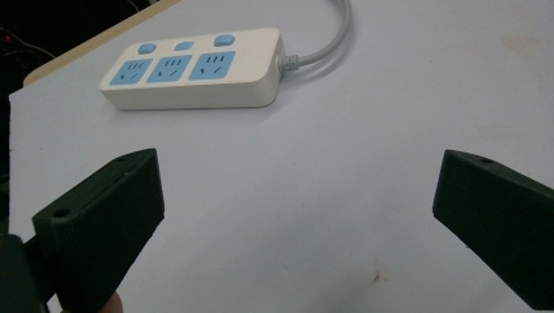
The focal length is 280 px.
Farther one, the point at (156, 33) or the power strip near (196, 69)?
The point at (156, 33), by depth.
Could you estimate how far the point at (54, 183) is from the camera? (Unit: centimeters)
I'd estimate 24.2 cm.
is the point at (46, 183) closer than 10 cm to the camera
nope
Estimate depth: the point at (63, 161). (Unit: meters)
0.256 m or so.
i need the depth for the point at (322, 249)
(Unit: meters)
It's about 0.158 m away.
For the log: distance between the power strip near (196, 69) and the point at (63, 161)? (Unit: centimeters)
Around 15.0 cm, point to point.
